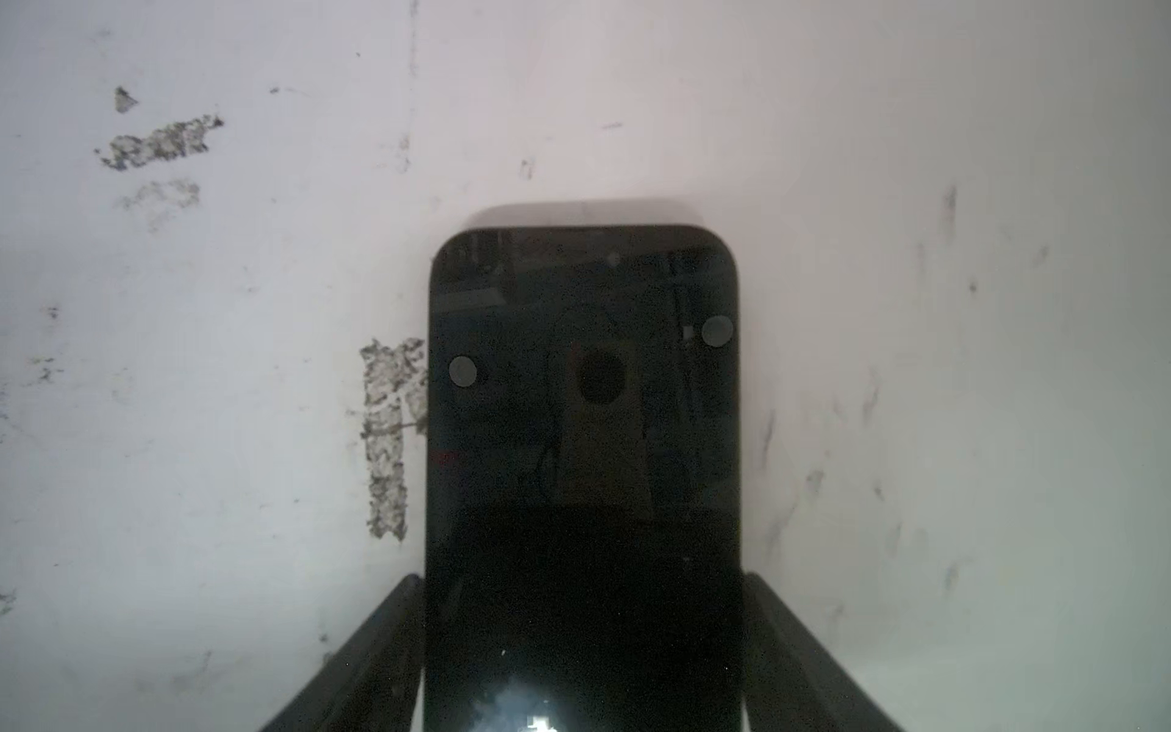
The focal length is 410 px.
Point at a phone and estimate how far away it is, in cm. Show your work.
Location: (587, 603)
Edges: (427, 478), (739, 478)
Size in pixels = 739 - 427 = 312 px
True size ≈ 6.8 cm
Distance = focal length × true size / size in pixels = 410 × 6.8 / 312 = 8.9 cm
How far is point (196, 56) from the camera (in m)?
0.105
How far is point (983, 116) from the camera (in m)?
0.107
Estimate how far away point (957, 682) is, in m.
0.100
